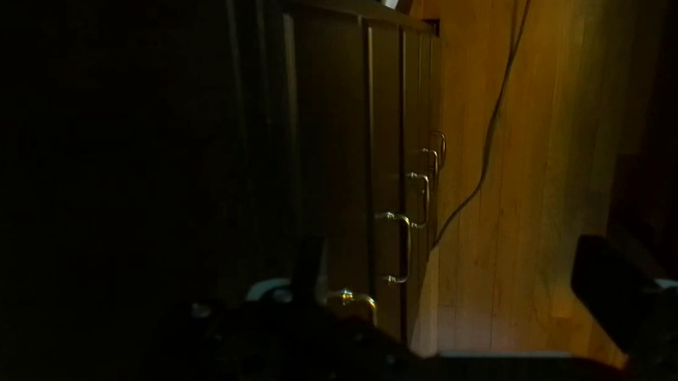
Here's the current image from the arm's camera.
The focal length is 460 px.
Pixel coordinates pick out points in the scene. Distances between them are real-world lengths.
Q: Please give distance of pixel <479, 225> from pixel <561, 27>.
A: 0.63 m
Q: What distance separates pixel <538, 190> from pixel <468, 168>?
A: 0.22 m
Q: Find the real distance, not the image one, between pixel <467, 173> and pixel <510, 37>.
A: 0.42 m
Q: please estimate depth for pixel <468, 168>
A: 1.44 m
